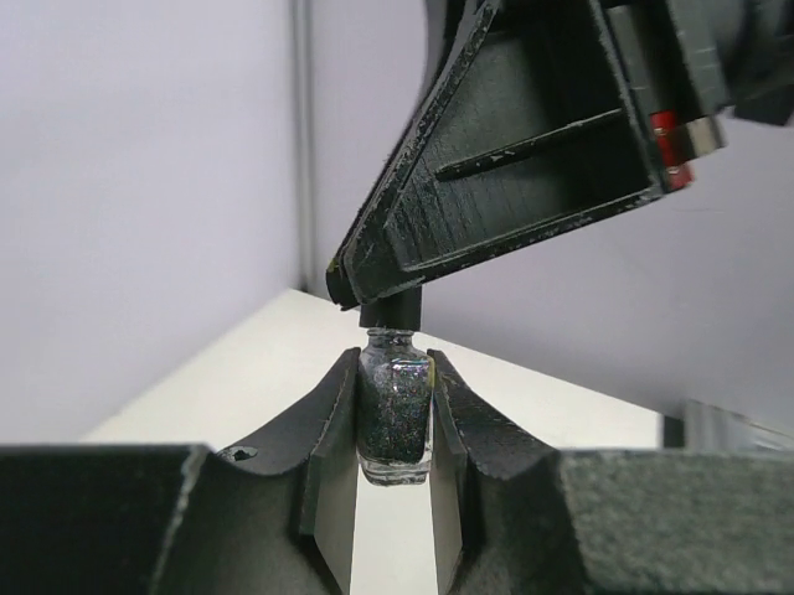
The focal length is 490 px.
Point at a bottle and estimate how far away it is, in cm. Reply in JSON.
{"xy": [395, 372], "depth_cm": 12.7}
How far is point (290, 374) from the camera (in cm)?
73.9
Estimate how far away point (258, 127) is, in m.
0.747
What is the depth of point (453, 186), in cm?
11.7
